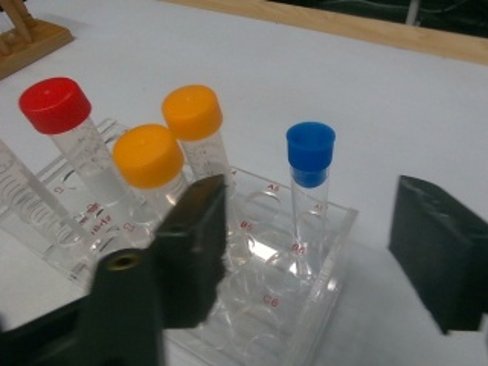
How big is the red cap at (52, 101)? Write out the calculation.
Actual span ≈ 2.0 cm
Opposite edges: (43, 81), (67, 130)
Span in pixels = √((67 - 43)² + (130 - 81)²) = 55 px
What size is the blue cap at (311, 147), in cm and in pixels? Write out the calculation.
Actual span ≈ 2.2 cm
Opposite edges: (311, 122), (311, 186)
Span in pixels = 186 - 122 = 64 px
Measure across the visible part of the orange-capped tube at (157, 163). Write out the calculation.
Actual span ≈ 1.9 cm
Opposite edges: (132, 185), (179, 146)
Span in pixels = √((179 - 132)² + (185 - 146)²) = 61 px
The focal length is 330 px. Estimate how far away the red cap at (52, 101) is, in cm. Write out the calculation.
Distance from the camera = focal length · actual span / span in pixels = 330 · 2.0 / 55 = 12.0 cm
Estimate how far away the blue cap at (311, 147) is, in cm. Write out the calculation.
Distance from the camera = focal length · actual span / span in pixels = 330 · 2.2 / 64 = 11.3 cm
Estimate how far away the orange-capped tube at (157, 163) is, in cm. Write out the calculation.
Distance from the camera = focal length · actual span / span in pixels = 330 · 1.9 / 61 = 10.3 cm
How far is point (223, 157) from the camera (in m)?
0.140
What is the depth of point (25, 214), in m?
0.148
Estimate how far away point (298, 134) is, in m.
0.111
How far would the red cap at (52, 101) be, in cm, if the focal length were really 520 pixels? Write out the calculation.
Distance from the camera = focal length · actual span / span in pixels = 520 · 2.0 / 55 = 18.9 cm
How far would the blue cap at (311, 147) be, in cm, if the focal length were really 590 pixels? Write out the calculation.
Distance from the camera = focal length · actual span / span in pixels = 590 · 2.2 / 64 = 20.3 cm
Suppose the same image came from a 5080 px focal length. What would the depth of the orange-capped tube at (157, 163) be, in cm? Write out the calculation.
Distance from the camera = focal length · actual span / span in pixels = 5080 · 1.9 / 61 = 158.2 cm
